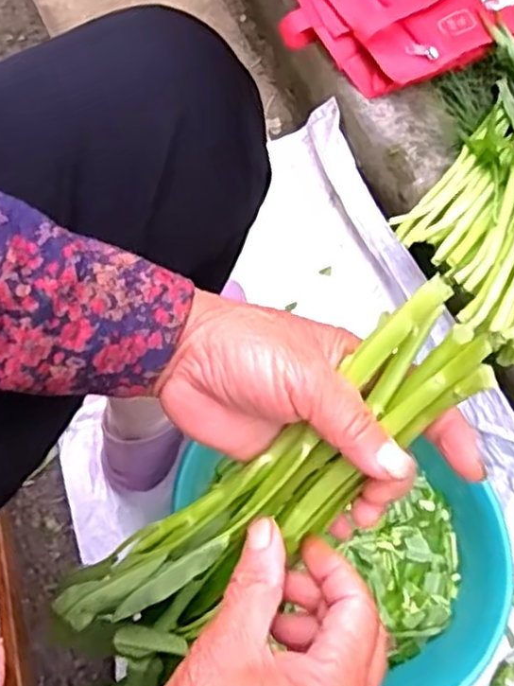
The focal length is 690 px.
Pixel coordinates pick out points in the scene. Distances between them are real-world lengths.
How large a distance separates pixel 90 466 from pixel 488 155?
0.53 meters

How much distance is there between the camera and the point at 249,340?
0.29 m

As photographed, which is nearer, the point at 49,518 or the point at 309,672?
the point at 309,672

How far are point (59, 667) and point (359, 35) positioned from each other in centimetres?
70.5

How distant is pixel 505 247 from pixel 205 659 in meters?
0.47

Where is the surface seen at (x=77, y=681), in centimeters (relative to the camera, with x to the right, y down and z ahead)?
(-17.5, 32.7, 70.0)

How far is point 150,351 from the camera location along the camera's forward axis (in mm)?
296

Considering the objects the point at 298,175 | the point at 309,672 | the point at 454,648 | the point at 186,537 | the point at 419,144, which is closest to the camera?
the point at 309,672

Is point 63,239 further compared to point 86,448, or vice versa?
point 86,448

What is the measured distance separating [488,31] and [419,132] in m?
0.14

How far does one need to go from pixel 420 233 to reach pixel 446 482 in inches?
10.35

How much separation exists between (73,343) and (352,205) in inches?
22.75

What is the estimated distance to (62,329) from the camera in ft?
0.93

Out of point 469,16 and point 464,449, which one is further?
point 469,16

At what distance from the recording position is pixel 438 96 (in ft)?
2.40

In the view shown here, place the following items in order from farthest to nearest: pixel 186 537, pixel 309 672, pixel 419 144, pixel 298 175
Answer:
pixel 298 175, pixel 419 144, pixel 186 537, pixel 309 672

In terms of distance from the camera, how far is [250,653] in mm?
280

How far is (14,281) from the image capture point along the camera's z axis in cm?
27.2

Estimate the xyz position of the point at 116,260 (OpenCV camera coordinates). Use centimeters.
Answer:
(-6.0, -3.5, 29.5)

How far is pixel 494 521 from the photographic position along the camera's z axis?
70.3 centimetres

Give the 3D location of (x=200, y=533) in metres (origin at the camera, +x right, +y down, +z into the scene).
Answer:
(-0.027, 0.089, 0.337)

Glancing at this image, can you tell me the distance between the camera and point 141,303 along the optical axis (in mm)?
292

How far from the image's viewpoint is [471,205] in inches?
26.63
